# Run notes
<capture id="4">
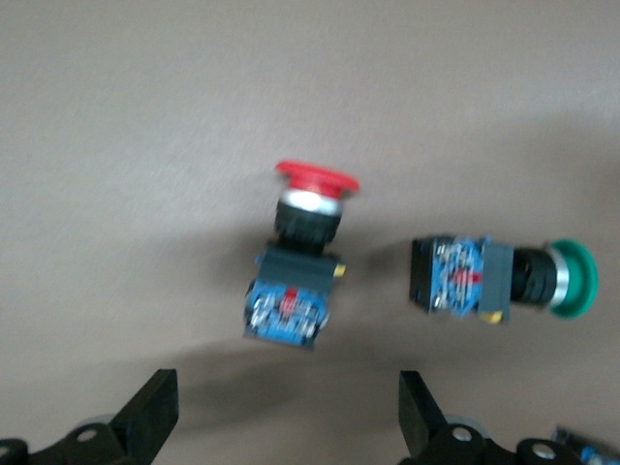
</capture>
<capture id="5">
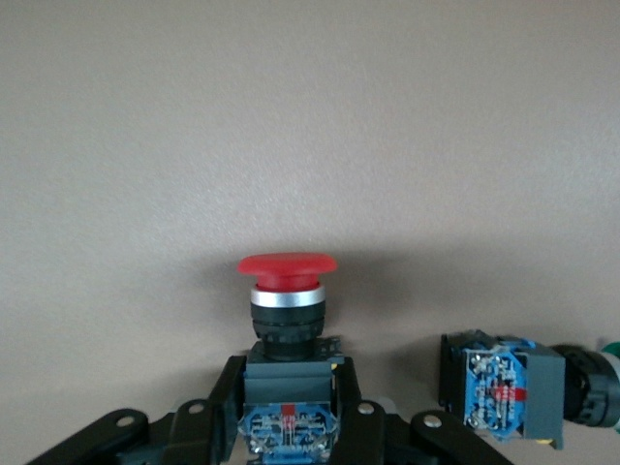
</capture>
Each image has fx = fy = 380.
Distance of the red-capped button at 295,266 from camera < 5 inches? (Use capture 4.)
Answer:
nope
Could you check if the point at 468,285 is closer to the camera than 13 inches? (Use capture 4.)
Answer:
yep
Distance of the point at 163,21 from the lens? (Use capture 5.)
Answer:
6.5 inches
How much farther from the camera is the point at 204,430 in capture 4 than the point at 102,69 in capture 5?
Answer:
1.0 inches
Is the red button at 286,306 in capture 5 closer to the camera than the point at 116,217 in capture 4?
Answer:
yep
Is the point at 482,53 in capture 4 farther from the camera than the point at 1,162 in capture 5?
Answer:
yep
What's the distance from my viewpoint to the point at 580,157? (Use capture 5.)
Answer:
6.7 inches
